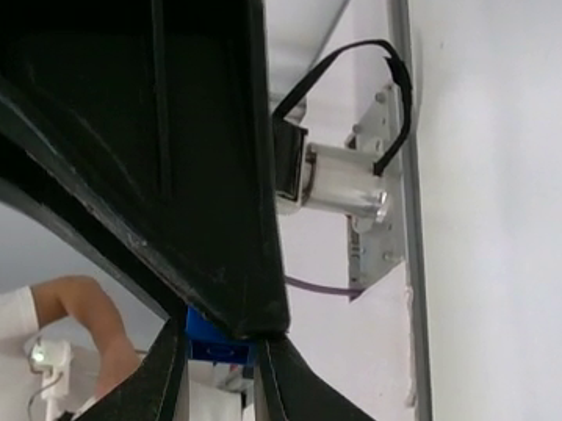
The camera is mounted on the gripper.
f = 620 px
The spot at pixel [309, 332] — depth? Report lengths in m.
Approx. 0.780 metres.
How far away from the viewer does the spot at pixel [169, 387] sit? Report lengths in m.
Approx. 0.095 metres.
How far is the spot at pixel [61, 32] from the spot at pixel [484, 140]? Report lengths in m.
Approx. 0.390 metres.
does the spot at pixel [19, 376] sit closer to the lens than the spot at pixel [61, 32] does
No.
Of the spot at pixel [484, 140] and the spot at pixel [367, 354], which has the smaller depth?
The spot at pixel [484, 140].
